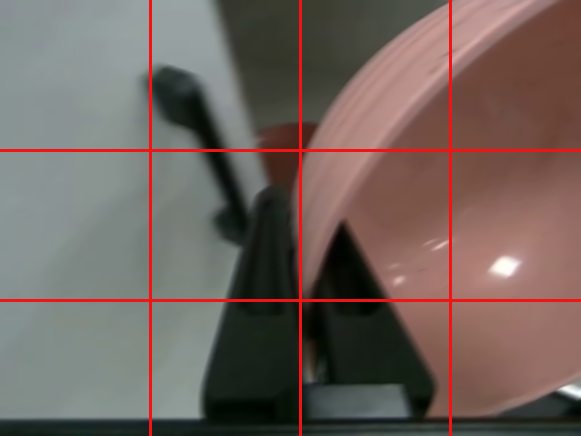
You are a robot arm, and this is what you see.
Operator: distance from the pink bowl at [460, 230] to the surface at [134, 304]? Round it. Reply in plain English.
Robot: It comes to 0.14 m.
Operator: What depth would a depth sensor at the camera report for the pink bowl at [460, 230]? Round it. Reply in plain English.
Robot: The depth is 0.17 m.
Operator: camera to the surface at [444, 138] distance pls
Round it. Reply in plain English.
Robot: It's 0.14 m away.
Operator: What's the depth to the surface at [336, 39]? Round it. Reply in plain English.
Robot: That's 0.58 m.
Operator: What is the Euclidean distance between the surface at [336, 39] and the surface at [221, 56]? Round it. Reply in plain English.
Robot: Somewhere around 0.47 m.
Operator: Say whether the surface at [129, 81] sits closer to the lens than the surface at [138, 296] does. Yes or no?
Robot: yes
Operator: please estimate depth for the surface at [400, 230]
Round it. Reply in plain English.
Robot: That's 0.16 m.
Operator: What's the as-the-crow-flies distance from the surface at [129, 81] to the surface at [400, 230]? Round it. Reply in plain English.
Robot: Approximately 0.11 m.
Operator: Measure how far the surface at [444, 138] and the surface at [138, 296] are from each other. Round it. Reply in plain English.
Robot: About 0.14 m apart.
